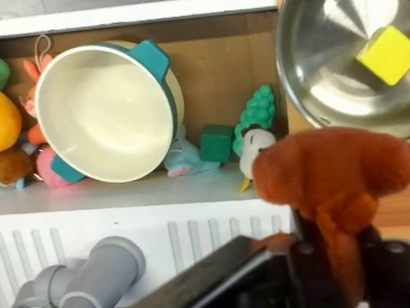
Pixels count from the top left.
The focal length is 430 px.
Planning a pinch grasp on the yellow block at x=390, y=56: how wide is it in cm? Reply in plain English.
Just about 3.7 cm.
Which has more distance from the camera: the yellow block at x=390, y=56 or the orange plush toy at x=335, y=165? Reply in plain English.
The yellow block, by depth.
